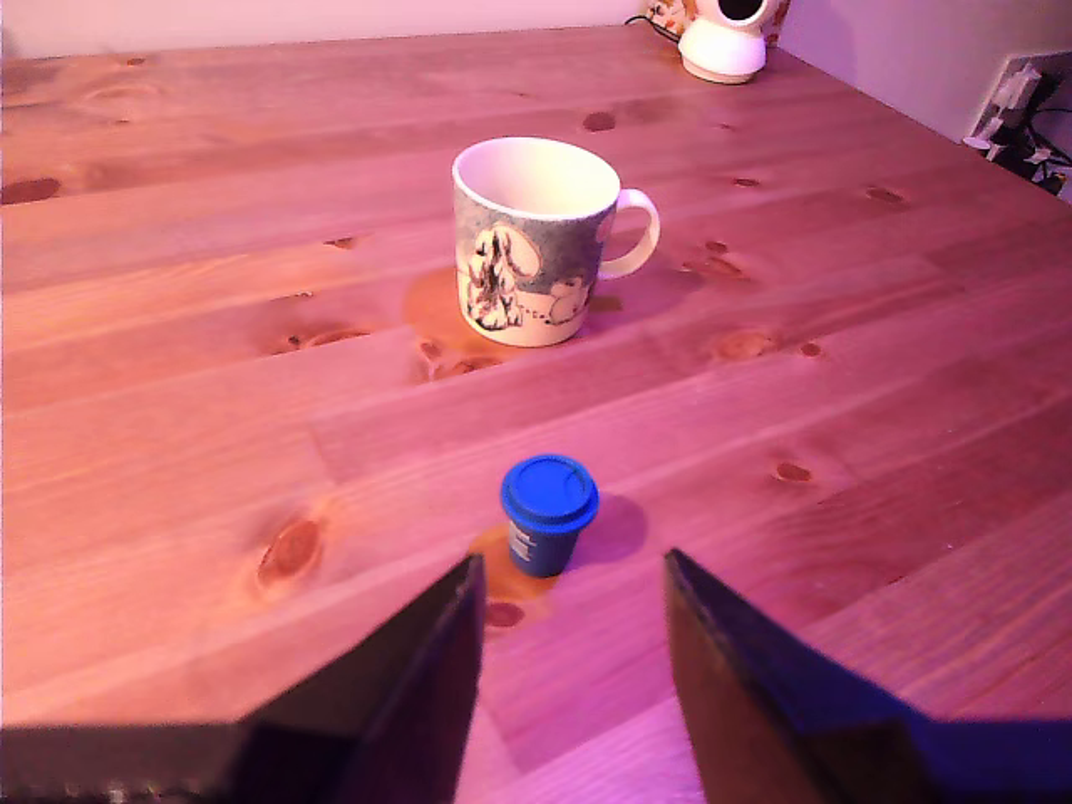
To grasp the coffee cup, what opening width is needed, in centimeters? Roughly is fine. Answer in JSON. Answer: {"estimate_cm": 11}
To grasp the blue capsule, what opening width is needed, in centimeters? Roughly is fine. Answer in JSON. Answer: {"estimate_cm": 3}
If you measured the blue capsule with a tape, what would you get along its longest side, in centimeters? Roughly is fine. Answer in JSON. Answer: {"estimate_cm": 5}
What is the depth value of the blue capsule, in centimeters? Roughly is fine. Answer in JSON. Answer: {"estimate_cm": 27}
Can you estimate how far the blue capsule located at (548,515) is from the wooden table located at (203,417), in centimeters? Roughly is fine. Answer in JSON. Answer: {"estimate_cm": 17}
